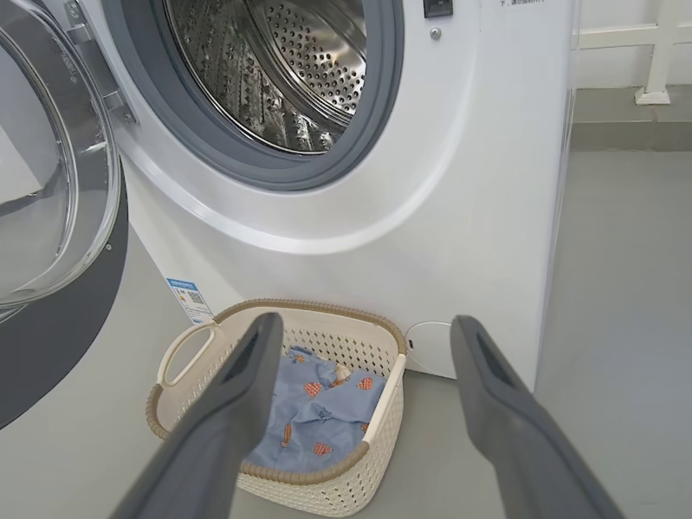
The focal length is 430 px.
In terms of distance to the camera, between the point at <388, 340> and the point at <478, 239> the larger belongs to the point at <388, 340>.
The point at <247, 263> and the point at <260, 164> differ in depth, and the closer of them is the point at <260, 164>.
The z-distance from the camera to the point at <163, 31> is 0.46m.
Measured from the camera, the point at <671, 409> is 0.47m away.
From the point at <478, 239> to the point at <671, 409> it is 0.32m.
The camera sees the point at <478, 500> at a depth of 0.44m.
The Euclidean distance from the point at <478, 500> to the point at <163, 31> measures 0.60m.
